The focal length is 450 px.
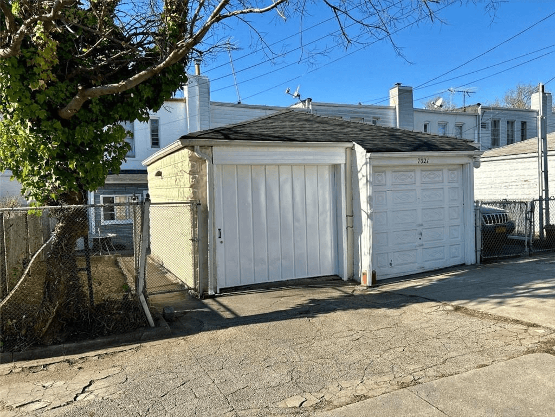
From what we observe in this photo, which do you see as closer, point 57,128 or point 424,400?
point 424,400

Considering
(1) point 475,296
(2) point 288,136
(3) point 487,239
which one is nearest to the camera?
(1) point 475,296

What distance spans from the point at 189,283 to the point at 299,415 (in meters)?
5.39

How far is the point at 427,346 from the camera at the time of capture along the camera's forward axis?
5523 millimetres

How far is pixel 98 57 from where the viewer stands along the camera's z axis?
6.77m

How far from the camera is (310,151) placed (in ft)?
30.3

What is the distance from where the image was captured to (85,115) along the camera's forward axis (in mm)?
6266

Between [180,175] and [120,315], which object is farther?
[180,175]

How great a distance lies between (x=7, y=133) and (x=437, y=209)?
8.40 metres

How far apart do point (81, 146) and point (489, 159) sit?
16.7 m

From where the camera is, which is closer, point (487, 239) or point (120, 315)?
point (120, 315)

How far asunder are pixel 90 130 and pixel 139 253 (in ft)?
6.22

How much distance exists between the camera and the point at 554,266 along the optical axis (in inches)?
399

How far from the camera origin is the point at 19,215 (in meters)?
10.3

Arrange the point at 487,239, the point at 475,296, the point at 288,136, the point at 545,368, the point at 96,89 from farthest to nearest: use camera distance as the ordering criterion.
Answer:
the point at 487,239
the point at 288,136
the point at 475,296
the point at 96,89
the point at 545,368

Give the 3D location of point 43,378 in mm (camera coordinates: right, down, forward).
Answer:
(-2538, 1844, 4914)

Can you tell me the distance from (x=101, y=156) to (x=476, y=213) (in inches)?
333

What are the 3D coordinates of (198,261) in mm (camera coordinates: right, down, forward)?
(-1479, 991, 8492)

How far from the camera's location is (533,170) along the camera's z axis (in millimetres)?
17078

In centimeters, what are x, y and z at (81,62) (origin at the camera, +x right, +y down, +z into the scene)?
(-281, -209, 647)

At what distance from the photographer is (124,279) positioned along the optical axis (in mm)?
9914

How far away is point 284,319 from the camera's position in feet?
22.4

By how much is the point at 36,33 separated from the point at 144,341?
4.19 m
